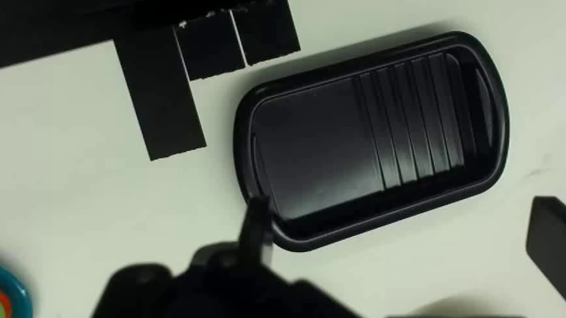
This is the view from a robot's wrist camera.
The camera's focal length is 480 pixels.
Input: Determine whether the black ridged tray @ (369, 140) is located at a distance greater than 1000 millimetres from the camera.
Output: No
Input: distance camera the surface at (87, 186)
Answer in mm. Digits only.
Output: 419
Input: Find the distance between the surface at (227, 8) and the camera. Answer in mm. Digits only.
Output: 418
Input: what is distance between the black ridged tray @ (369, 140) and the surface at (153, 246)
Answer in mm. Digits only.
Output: 221
